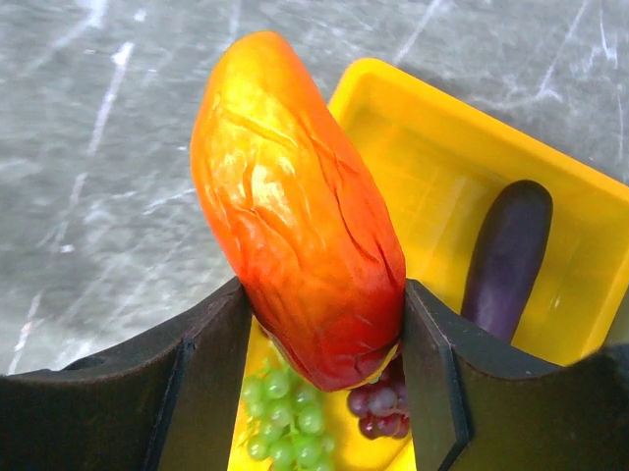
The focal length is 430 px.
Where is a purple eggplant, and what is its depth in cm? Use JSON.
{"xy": [506, 262], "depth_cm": 31.5}
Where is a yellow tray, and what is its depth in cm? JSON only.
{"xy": [445, 156], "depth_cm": 35.3}
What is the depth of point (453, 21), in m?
0.367
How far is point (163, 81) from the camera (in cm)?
35.0
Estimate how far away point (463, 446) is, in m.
0.070
